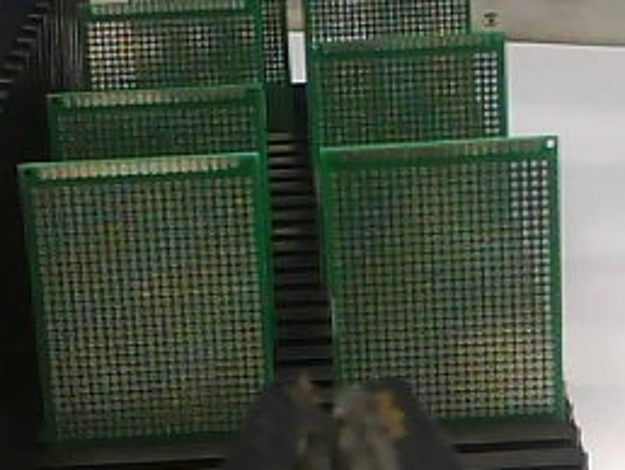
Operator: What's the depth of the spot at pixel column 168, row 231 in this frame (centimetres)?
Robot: Around 30.0 cm.
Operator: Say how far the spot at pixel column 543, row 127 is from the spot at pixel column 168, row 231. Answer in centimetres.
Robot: I'd say 27.3 cm.
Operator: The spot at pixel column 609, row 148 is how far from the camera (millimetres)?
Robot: Approximately 515 mm.
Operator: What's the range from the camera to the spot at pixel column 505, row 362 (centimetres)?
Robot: Roughly 31.3 cm.
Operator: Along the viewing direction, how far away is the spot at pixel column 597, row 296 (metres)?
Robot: The spot at pixel column 597, row 296 sits about 0.422 m away.
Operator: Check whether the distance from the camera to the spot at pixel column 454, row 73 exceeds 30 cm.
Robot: yep
